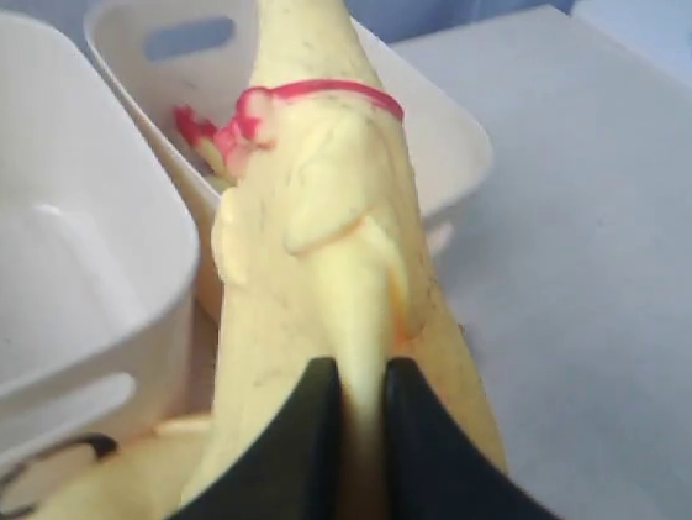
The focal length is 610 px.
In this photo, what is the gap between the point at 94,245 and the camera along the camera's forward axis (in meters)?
0.437

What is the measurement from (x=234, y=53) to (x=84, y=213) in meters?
0.168

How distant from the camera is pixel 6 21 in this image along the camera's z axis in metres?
0.359

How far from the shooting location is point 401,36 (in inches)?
34.01

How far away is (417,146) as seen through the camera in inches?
16.53

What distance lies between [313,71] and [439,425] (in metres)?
0.078

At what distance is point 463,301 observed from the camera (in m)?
0.476

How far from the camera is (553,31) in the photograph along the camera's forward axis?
0.799 meters

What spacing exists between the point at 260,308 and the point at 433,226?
0.229 metres

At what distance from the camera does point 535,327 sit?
0.470 metres

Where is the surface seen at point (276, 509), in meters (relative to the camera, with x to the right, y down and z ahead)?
(-0.008, 0.027, 0.069)

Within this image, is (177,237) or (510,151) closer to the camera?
(177,237)

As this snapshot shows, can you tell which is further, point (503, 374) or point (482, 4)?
point (482, 4)

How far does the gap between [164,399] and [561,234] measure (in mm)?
378

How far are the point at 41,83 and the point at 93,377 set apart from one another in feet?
0.725

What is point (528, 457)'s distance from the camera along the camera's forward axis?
1.312ft

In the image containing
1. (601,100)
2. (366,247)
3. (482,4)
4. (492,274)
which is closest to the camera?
(366,247)

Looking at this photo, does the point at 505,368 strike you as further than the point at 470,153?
Yes

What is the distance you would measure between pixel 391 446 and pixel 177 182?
0.828ft

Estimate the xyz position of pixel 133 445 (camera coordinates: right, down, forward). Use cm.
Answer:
(-10.2, 8.9, 30.1)

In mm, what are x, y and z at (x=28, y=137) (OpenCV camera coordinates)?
(-214, -83, 416)

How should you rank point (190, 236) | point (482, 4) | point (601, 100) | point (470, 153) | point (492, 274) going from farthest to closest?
1. point (482, 4)
2. point (601, 100)
3. point (492, 274)
4. point (470, 153)
5. point (190, 236)

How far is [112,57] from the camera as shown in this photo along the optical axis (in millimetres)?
394
